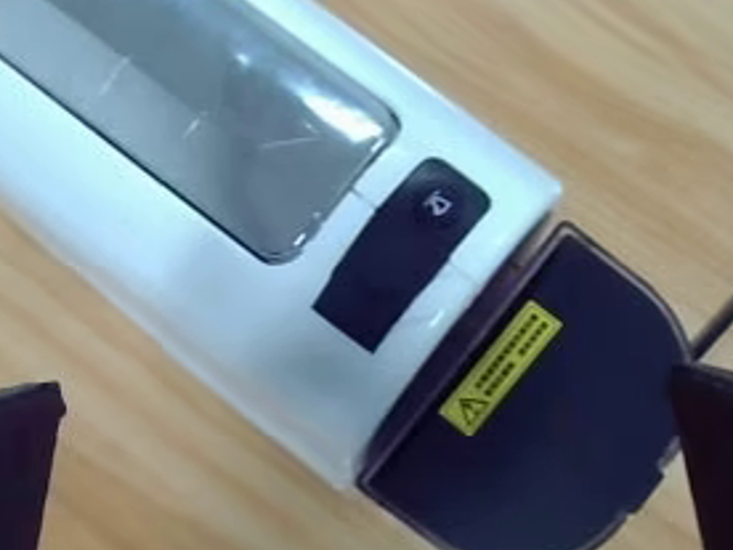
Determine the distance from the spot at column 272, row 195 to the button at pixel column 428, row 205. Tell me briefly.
Roughly 1.5in in a straight line.
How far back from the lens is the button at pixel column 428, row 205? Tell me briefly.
It's 7.7in away.
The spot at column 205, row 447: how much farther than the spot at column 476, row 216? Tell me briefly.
Around 7.9in, I think.
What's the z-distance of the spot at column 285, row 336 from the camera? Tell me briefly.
Maybe 7.8in.
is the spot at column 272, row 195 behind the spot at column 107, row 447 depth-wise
No
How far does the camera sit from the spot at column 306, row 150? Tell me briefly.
Approximately 8.0in.
